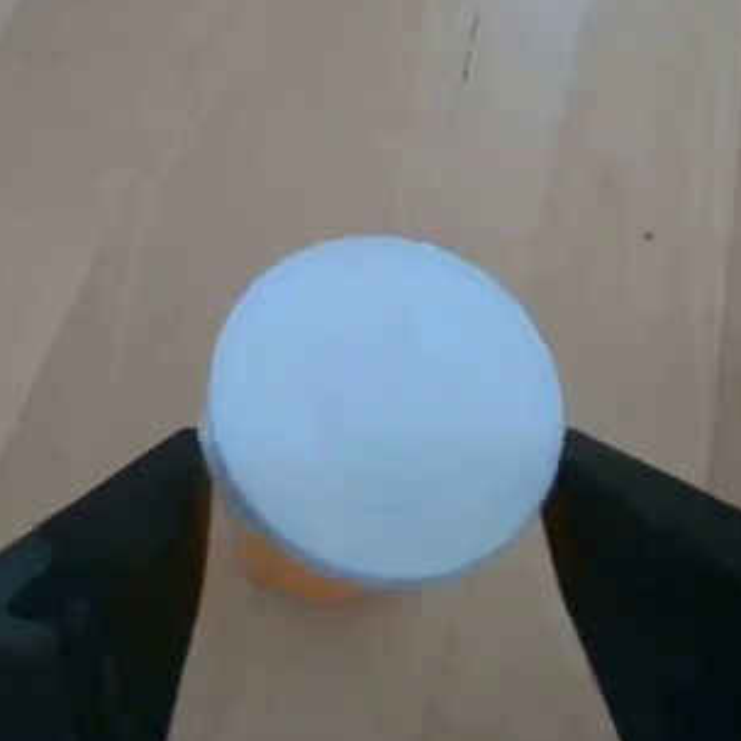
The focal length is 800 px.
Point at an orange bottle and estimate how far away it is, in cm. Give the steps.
Pixel: (364, 464)
Opposite edges: (203, 450), (558, 372)
Size in the image = √((558 - 203)² + (450 - 372)²) = 363 px
Physical size ≈ 4.4 cm
Distance = focal length × physical size / size in the image = 800 × 4.4 / 363 = 9.7 cm
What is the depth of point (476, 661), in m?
0.15
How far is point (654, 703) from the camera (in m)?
0.08
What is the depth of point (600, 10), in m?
0.22
